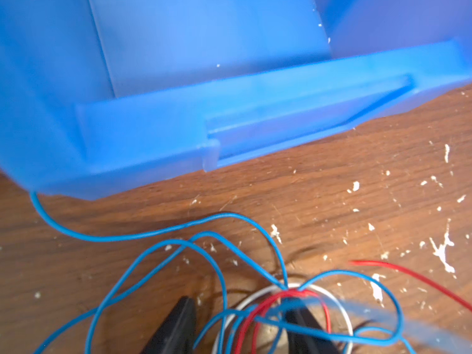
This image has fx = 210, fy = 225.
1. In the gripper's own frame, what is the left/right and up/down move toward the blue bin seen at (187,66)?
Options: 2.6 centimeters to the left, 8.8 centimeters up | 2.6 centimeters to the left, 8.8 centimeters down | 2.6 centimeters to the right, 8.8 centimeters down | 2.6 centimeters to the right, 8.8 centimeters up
2.6 centimeters to the left, 8.8 centimeters up
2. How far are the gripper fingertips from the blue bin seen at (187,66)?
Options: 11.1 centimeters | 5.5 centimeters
11.1 centimeters
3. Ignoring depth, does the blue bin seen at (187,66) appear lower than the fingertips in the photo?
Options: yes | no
no
